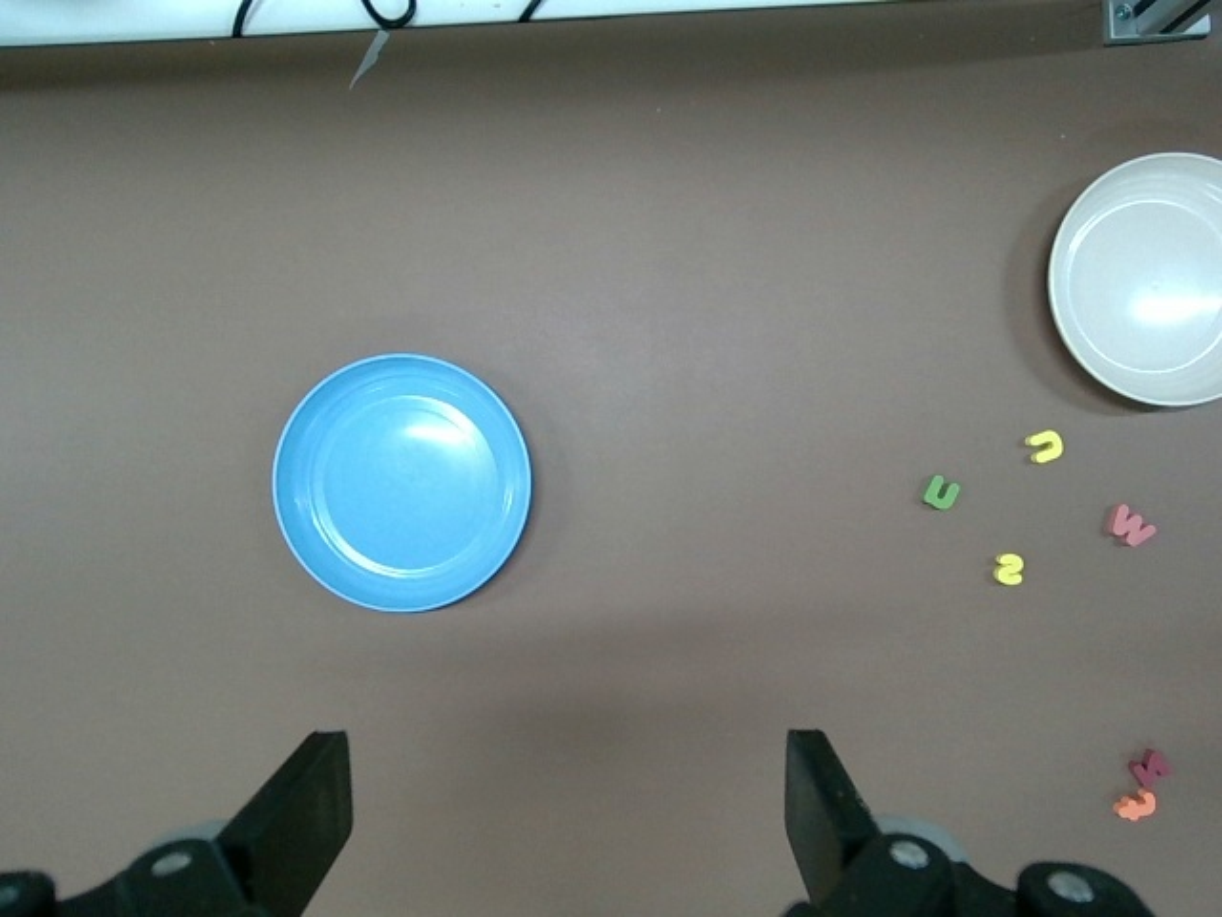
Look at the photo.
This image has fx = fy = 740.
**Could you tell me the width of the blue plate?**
195mm.

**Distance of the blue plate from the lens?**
580mm.

